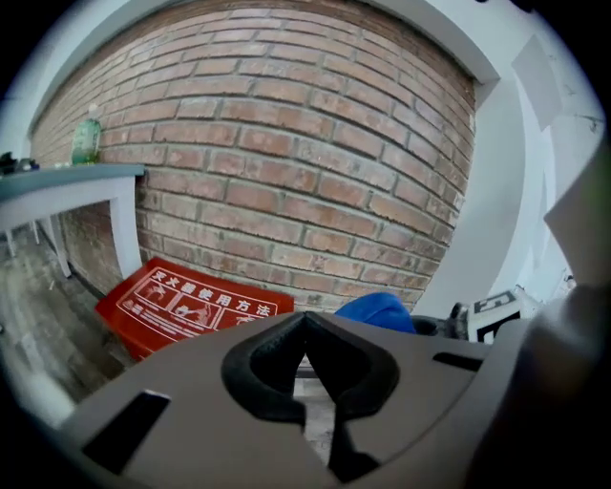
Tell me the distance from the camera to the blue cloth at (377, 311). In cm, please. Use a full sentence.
The blue cloth at (377, 311) appears at a camera distance of 16.6 centimeters.

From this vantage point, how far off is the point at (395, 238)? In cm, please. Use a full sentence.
The photo places the point at (395, 238) at a depth of 34.7 centimeters.

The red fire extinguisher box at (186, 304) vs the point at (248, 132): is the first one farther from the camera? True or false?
False.

